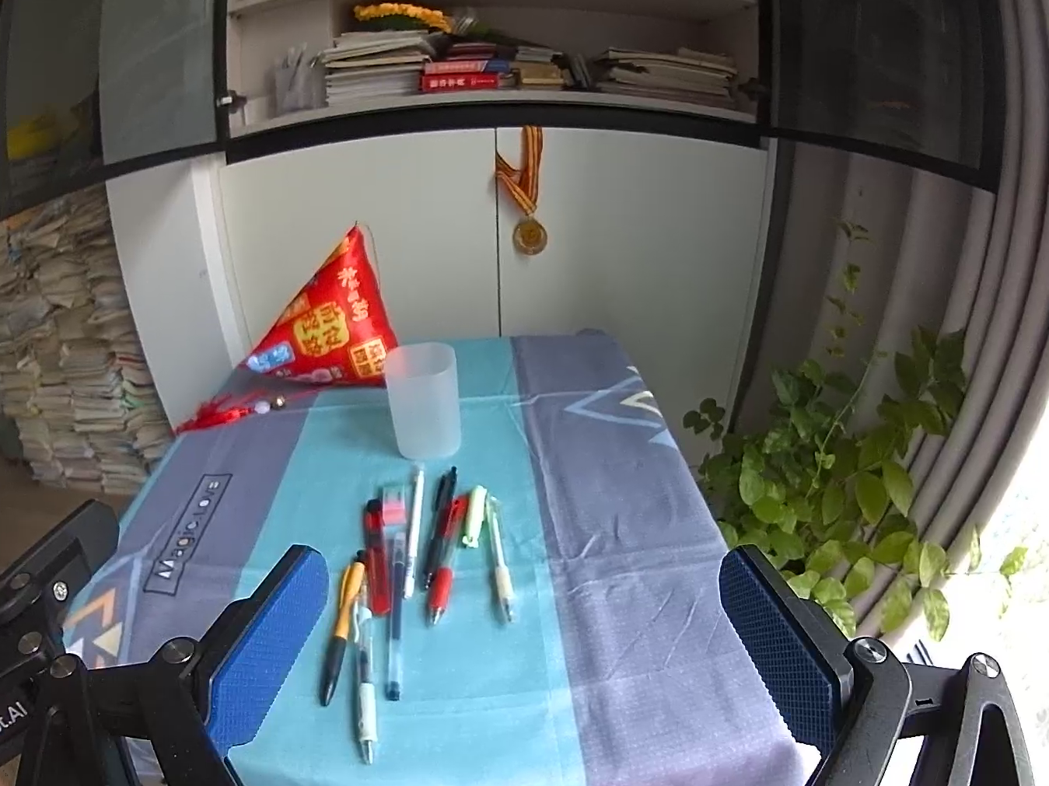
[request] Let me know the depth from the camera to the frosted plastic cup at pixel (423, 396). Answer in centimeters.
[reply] 42.8 cm.
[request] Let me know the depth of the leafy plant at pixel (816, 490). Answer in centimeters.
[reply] 59.2 cm.
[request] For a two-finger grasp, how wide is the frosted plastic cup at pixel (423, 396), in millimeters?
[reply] 64 mm.
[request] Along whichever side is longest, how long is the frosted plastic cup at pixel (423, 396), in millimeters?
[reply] 116 mm.
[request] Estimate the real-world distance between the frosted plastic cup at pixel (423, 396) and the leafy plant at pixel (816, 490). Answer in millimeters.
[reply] 553 mm.
